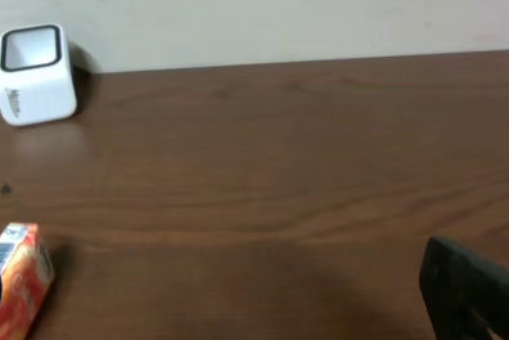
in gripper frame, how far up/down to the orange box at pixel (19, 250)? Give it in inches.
4.1 inches down
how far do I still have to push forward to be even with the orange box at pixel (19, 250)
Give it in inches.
5.1 inches
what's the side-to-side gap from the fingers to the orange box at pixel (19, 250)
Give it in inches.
4.5 inches left
